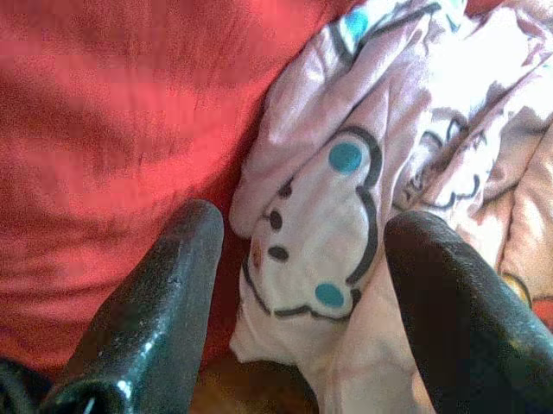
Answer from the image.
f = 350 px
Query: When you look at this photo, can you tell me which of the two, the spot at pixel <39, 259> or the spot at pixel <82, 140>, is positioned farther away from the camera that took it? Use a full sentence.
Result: Between the spot at pixel <39, 259> and the spot at pixel <82, 140>, the more distant from the lens is the spot at pixel <39, 259>.
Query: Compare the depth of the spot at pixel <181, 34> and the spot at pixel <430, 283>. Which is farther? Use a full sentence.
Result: Comparing how far the spot at pixel <181, 34> and the spot at pixel <430, 283> are from the camera, the farther is the spot at pixel <181, 34>.
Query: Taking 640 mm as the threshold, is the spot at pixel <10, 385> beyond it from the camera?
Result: nope
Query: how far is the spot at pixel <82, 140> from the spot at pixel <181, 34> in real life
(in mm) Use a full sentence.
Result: As the crow flies, the spot at pixel <181, 34> to the spot at pixel <82, 140> is 65 mm.
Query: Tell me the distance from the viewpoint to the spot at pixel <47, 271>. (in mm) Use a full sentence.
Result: The distance from the camera to the spot at pixel <47, 271> is 235 mm.
